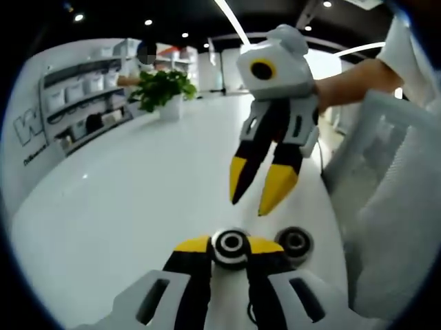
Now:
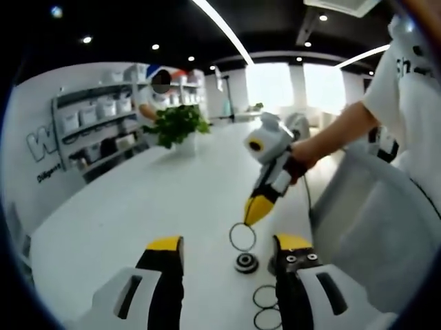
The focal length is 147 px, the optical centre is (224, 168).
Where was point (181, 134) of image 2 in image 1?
[164, 95]
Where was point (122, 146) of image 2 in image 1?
[108, 122]
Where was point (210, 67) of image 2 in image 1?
[204, 45]
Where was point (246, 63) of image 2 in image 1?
[242, 43]
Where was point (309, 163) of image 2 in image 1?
[324, 100]
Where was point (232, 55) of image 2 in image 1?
[228, 33]
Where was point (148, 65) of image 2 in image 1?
[140, 41]
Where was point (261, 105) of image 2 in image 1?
hidden
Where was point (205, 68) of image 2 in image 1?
[199, 46]
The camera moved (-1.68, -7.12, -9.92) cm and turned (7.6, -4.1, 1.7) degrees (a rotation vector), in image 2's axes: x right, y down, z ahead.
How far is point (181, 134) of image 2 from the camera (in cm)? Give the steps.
Same point in image 1: (164, 95)
Lens distortion: too large to triangulate
Depth by eye ≈ 75.9 cm
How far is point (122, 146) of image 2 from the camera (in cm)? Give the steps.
Same point in image 1: (108, 122)
Lens distortion: too large to triangulate
Depth by eye ≈ 197.7 cm
